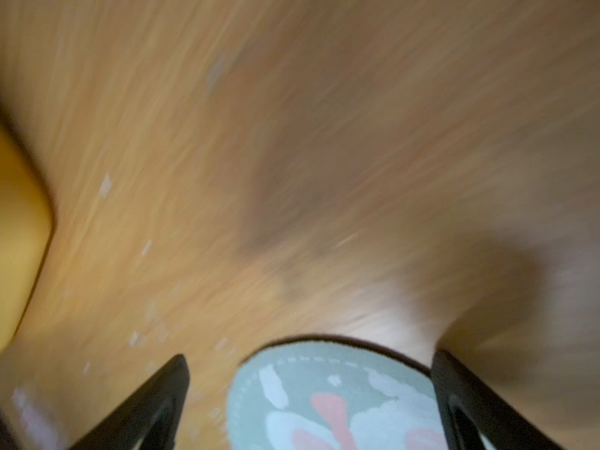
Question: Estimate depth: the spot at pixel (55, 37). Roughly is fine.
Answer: Approx. 14 cm

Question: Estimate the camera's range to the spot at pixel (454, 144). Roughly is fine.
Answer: Approx. 7 cm

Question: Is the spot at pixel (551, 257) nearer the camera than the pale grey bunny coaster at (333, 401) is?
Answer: Yes

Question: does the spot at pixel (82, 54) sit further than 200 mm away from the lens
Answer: No

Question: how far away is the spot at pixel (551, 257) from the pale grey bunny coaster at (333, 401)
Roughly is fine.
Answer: Approx. 10 cm

